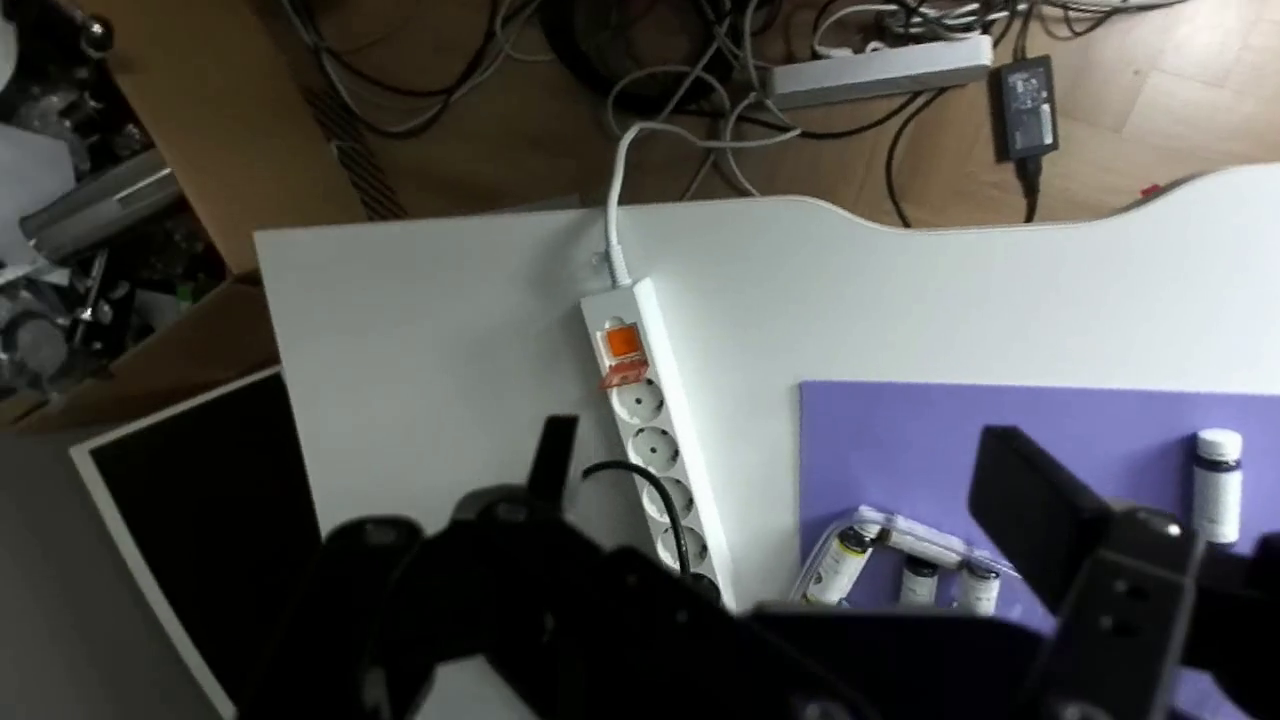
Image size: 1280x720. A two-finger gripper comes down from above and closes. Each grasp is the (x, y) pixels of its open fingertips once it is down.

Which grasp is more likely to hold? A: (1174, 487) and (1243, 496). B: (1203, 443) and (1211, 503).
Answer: A

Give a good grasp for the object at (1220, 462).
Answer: [[1169, 474], [1246, 473]]

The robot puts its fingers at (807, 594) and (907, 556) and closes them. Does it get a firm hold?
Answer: No

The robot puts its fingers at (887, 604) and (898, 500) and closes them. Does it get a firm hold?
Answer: Yes

